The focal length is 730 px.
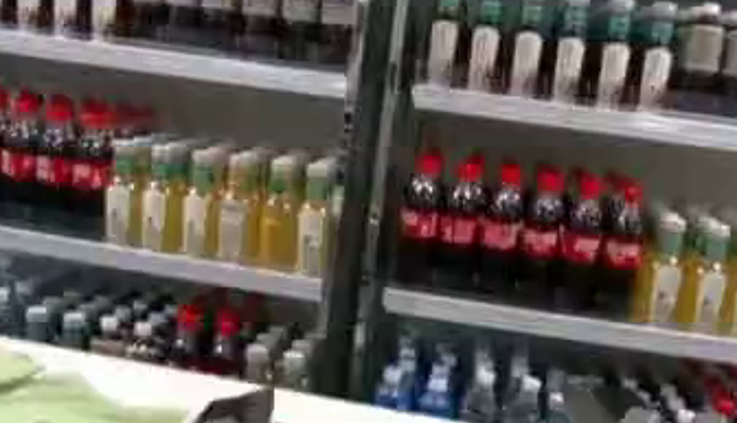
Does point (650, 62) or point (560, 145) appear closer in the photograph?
point (650, 62)

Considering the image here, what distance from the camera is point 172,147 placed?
53.60 inches

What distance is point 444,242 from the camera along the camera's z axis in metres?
1.276

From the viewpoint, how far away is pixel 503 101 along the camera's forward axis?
49.05 inches

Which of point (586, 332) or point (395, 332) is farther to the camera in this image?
point (395, 332)

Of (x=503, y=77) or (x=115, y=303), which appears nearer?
(x=503, y=77)

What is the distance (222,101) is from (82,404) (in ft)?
4.136

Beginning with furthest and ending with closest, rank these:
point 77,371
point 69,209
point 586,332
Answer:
point 69,209 > point 586,332 > point 77,371

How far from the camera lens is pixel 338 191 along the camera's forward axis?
3.873 feet

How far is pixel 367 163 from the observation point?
46.43 inches

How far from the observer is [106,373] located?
56.2 centimetres

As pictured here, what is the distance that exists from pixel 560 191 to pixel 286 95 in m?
0.645

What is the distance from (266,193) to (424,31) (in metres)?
0.403

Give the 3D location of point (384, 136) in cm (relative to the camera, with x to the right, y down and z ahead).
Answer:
(2.8, -11.9, 118.4)

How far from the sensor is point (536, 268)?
1257 millimetres

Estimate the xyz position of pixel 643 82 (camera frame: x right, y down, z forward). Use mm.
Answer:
(470, -220, 1227)

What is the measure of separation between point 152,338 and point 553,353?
2.565ft

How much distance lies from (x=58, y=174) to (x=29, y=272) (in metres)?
0.337

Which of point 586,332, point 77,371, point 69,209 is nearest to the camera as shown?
point 77,371

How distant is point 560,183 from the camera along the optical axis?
1.256 meters

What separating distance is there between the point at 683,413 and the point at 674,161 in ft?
1.728

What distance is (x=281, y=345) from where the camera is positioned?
4.596 feet

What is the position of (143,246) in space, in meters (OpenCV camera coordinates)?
(-0.410, 0.066, 1.350)
